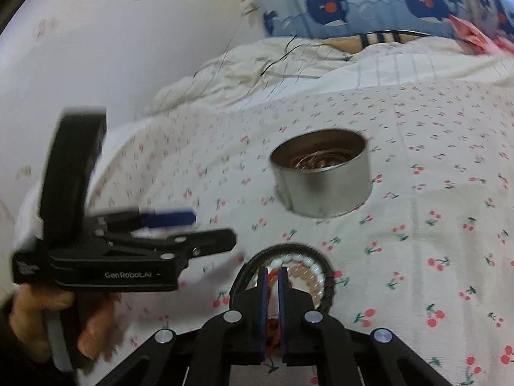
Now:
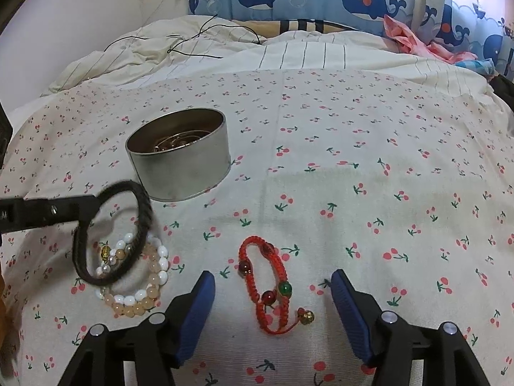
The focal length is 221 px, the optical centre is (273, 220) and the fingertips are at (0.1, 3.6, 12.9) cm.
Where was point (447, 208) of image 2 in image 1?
out of view
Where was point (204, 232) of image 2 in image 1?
[366, 247]
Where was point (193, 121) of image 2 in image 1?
[326, 141]
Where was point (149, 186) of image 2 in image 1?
[301, 204]
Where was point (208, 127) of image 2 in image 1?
[343, 146]
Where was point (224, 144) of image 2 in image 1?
[367, 163]
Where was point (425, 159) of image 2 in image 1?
out of view
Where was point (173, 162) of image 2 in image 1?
[326, 181]
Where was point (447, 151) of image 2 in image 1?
out of view
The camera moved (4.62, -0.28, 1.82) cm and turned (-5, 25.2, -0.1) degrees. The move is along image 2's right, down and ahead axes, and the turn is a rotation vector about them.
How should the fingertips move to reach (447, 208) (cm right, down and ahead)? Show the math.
Same point in image 1: out of view, so can't triangulate
Estimated depth ≈ 14.8 cm
Right of the camera ≈ 15.2 cm
Down from the camera ≈ -1.0 cm
Offset = (right, down, depth) - fingertips = (15.2, -1.0, 14.8) - (0.1, 3.6, 12.9) = (15.1, -4.6, 1.9) cm
Is that point where the fingertips would close? no
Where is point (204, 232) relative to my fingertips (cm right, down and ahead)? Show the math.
Same point in image 1: (366, 247)
Lens distortion: too large to triangulate
Estimated depth ≈ 15.3 cm
Right of the camera = (x - centre x) * depth / focal length = (204 - 273) * 15.3 / 221 = -4.8 cm
Down from the camera = (y - centre y) * depth / focal length = (232 - 220) * 15.3 / 221 = 0.8 cm
Offset = (right, down, depth) - fingertips = (-4.8, 0.8, 15.3) - (0.1, 3.6, 12.9) = (-4.9, -2.8, 2.4) cm
Is that point where the fingertips would close? no
